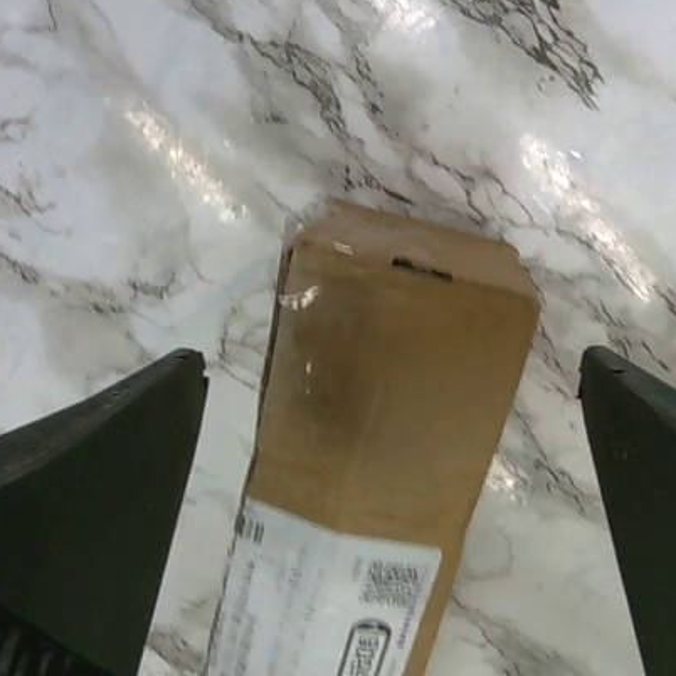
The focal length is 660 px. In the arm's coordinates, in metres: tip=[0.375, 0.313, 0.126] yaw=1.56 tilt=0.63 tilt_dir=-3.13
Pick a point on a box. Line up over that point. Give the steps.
Box: at (406, 318)
Going straight down, the gripper lands at: (395, 322)
Error right in the picture: about 0.003 m
Error up in the picture: about 0.001 m
Picture right, in the arm's axes = (cos(yaw), sin(yaw)) = (cos(1.56), sin(1.56)) = (0.011, 1.000)
Picture up, in the arm's axes = (-sin(yaw), cos(yaw)) = (-1.000, 0.011)
Move = error right * picture right + error up * picture up = 0.003 * (0.011, 1.000) + 0.001 * (-1.000, 0.011) = (-0.001, 0.003) m
Target = tip + move = (0.375, 0.313) + (-0.001, 0.003) = (0.374, 0.316) m
Distance to move = sqrt((-0.001)^2 + 0.003^2) = 0.003 m
Lined up to begin with (within 0.02 m)? 0.003 < 0.02, so yes
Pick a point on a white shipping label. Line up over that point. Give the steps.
White shipping label: at (320, 601)
Going straight down, the gripper lands at: (395, 322)
Error right in the picture: about -0.025 m
Error up in the picture: about -0.091 m
Picture right, in the arm's axes = (cos(yaw), sin(yaw)) = (cos(1.56), sin(1.56)) = (0.011, 1.000)
Picture up, in the arm's axes = (-sin(yaw), cos(yaw)) = (-1.000, 0.011)
Move = error right * picture right + error up * picture up = -0.025 * (0.011, 1.000) + (-0.091) * (-1.000, 0.011) = (0.091, -0.026) m
Target = tip + move = (0.375, 0.313) + (0.091, -0.026) = (0.466, 0.287) m
Distance to move = sqrt(0.091^2 + (-0.026)^2) = 0.095 m
Lined up to begin with (within 0.02 m)? 0.095 >= 0.02, so no
